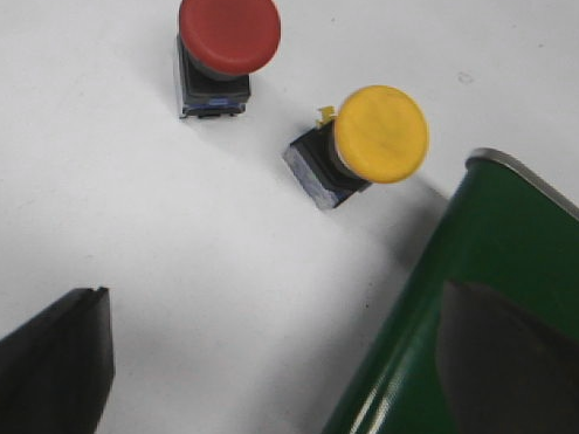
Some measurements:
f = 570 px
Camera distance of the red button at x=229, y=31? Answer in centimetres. About 20.8 cm.
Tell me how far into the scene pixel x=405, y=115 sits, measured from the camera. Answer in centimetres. It's roughly 22.2 cm from the lens.
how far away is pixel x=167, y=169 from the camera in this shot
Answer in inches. The camera is 10.6 in from pixel x=167, y=169.
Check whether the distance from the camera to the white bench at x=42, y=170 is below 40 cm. Yes
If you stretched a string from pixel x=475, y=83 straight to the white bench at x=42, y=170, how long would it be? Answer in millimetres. I get 230 mm.
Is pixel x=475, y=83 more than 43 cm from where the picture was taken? No
